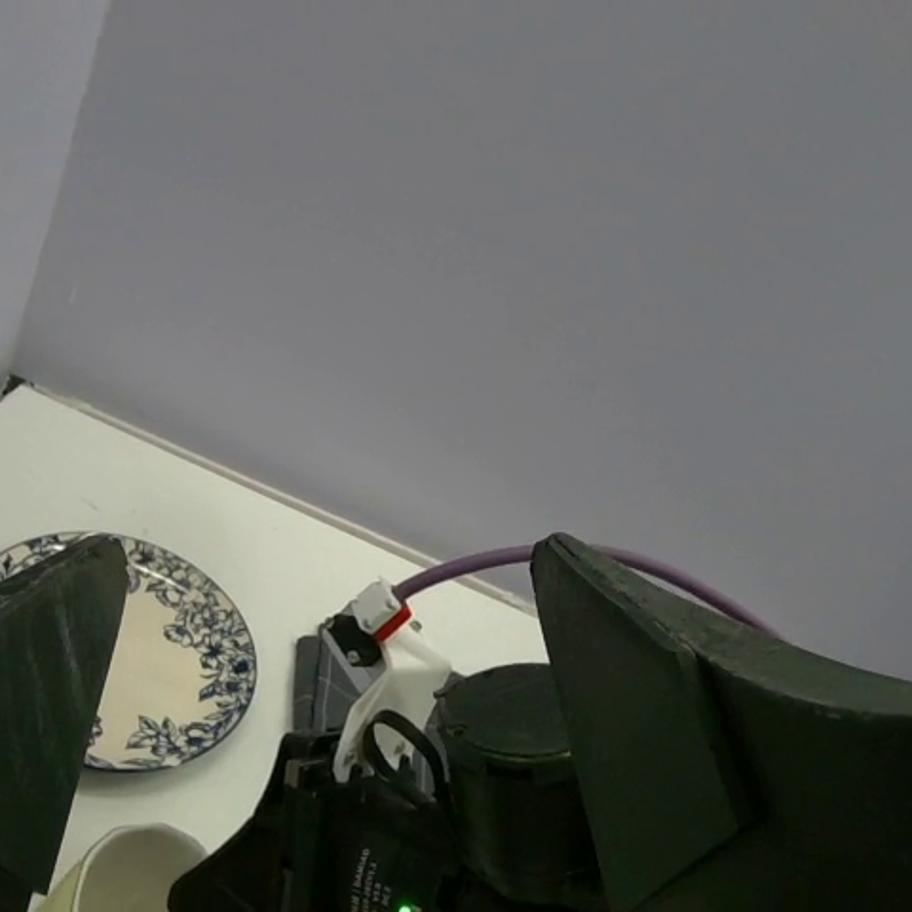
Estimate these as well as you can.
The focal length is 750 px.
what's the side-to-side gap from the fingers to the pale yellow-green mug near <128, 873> 101 mm to the left
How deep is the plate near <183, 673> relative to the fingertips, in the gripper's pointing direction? approximately 150 mm
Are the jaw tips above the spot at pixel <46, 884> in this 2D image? yes
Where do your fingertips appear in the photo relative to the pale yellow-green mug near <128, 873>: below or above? above
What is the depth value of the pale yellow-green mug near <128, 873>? approximately 342 mm
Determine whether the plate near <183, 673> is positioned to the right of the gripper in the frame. no
